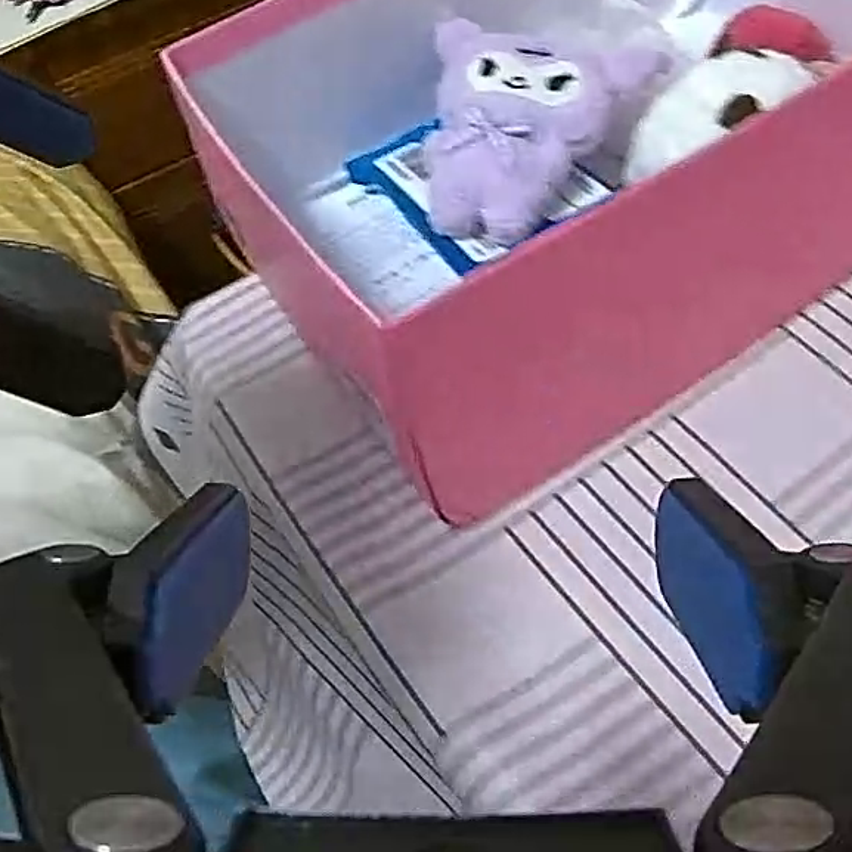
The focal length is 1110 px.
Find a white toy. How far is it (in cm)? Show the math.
Position in the image: (697, 93)
Opposite edges: (629, 145), (785, 55)
Size in pixels = √((785 - 629)² + (145 - 55)²) = 180 px
Physical size ≈ 7.3 cm
Distance = focal length × physical size / size in pixels = 1110 × 7.3 / 180 = 45.0 cm
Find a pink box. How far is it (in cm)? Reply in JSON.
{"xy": [582, 332], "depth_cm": 35.3}
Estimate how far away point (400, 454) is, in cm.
36.6
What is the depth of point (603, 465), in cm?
39.0
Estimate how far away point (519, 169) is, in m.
0.44
